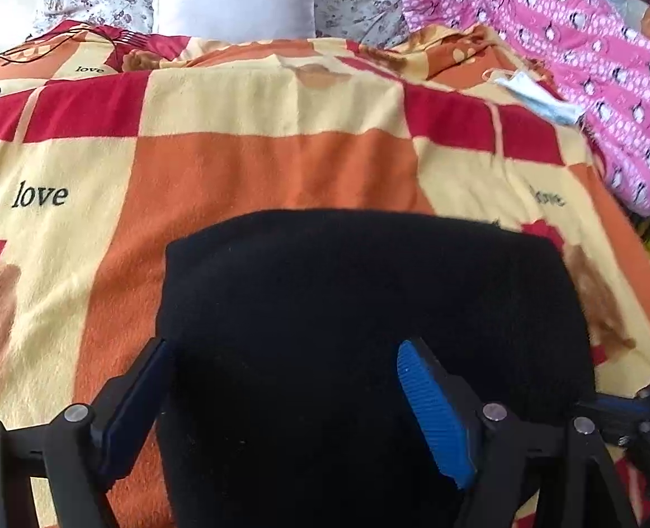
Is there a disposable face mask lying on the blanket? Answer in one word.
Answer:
Yes
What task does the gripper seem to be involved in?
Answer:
It seems to be folding or handling a piece of black cloth laid on a bed.
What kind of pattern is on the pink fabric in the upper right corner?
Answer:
It has a print of small penguins and light-coloured shapes.
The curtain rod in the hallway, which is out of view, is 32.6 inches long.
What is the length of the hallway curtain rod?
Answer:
The hallway curtain rod is 32.6 inches long.
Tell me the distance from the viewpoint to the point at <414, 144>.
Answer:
Approximately 29.3 cm.
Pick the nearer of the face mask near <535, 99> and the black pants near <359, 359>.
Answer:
The black pants.
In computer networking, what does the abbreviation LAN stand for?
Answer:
Local area network
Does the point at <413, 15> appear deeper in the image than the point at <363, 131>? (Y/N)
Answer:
Y.
